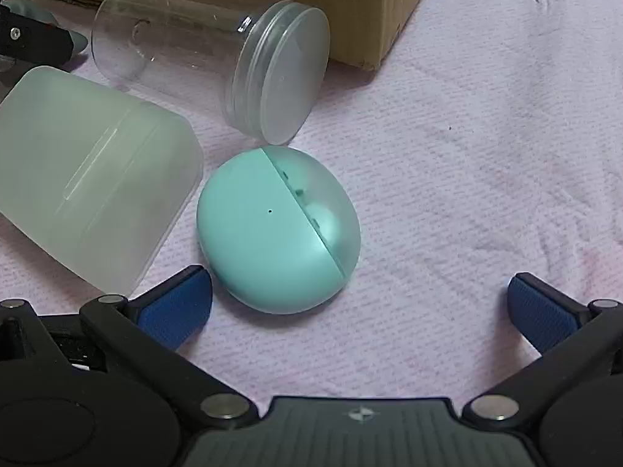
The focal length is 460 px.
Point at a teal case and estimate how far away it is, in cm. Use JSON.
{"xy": [278, 224], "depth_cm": 13.6}
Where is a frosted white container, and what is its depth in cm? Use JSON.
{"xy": [91, 169], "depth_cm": 12.2}
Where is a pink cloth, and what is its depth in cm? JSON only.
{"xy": [582, 114], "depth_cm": 18.8}
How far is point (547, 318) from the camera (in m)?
0.10
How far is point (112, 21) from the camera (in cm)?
15.9
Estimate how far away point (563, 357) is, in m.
0.07
